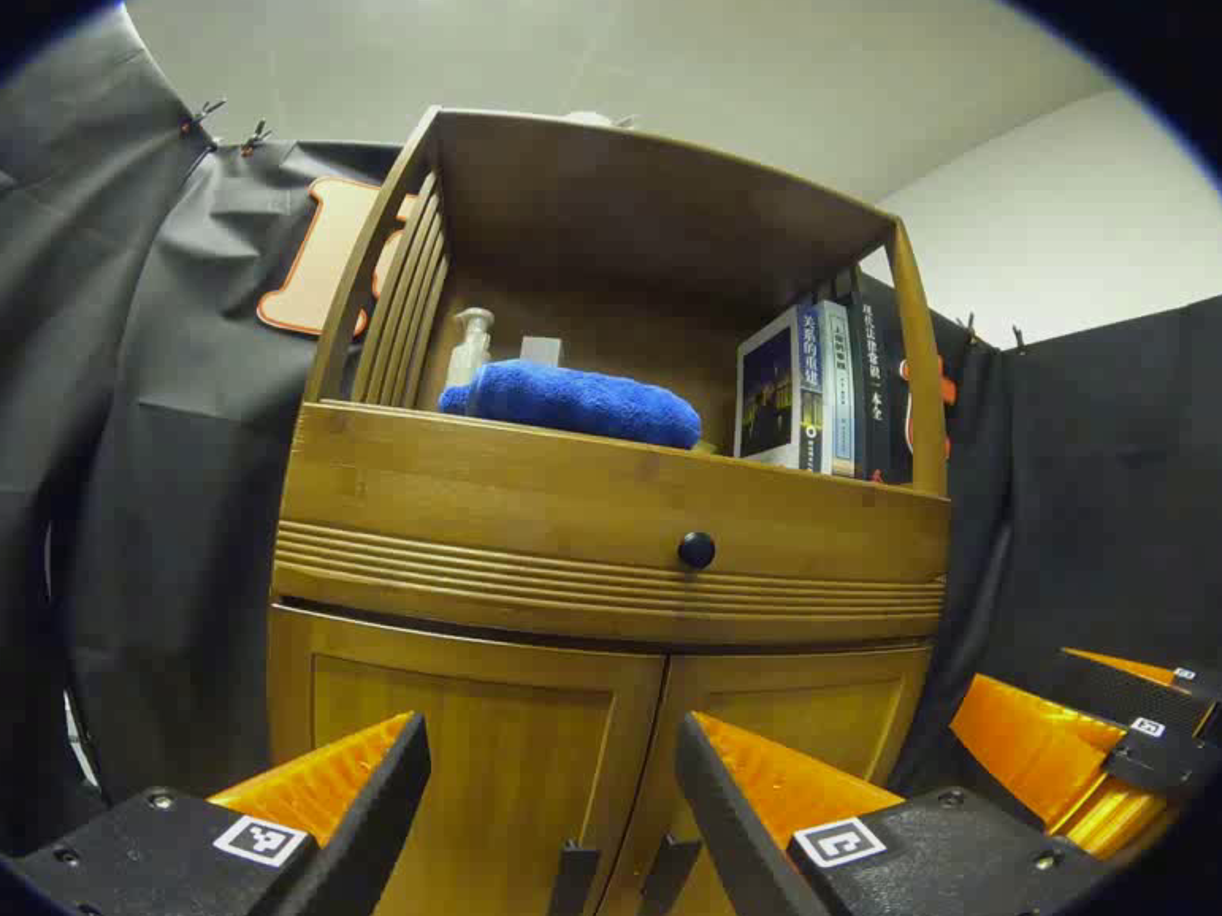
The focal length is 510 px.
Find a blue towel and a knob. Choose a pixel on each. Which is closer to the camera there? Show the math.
Blue towel: pixel (519, 392), depth ≈ 34.6 cm
Knob: pixel (695, 550), depth ≈ 30.6 cm
Comparison: 30.6 < 34.6
Closer to the camera: knob
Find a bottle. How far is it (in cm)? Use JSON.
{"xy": [476, 341], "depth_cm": 57.9}
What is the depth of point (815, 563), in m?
0.321
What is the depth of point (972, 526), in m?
0.770
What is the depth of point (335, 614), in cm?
29.6
